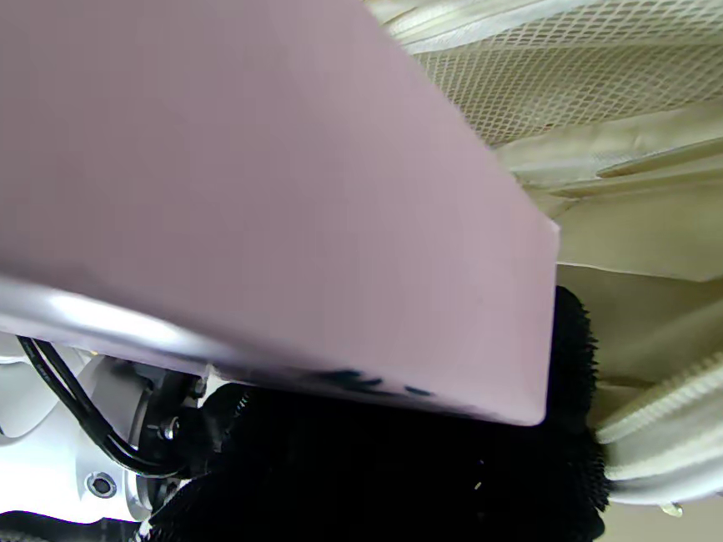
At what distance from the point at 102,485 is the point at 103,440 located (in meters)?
0.033

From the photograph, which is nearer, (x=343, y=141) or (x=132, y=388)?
(x=343, y=141)

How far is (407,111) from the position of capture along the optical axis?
0.073 meters

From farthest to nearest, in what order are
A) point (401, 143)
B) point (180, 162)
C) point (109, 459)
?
point (109, 459) → point (401, 143) → point (180, 162)

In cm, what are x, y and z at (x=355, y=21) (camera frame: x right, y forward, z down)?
(-0.1, 6.6, -3.5)

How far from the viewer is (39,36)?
1.53 inches

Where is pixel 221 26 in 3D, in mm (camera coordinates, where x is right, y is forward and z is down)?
(-16, 51, -28)

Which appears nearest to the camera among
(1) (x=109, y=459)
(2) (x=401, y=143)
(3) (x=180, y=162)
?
(3) (x=180, y=162)

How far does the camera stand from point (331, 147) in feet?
0.203

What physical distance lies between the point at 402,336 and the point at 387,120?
0.106 ft

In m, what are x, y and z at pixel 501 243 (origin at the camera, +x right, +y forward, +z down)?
(0.026, 0.091, -0.005)

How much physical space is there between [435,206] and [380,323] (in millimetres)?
22

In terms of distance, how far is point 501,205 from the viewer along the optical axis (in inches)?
3.60

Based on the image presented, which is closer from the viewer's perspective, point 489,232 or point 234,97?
point 234,97

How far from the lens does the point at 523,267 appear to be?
0.097 meters

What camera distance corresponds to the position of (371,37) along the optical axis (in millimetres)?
68

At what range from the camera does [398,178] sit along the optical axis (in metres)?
0.071

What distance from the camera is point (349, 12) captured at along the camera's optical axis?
65 millimetres

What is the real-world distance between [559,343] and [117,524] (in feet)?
0.636

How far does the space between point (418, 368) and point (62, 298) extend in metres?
0.051

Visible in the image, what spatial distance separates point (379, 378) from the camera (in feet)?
0.223

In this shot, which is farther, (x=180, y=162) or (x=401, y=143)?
(x=401, y=143)

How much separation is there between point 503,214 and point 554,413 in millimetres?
47
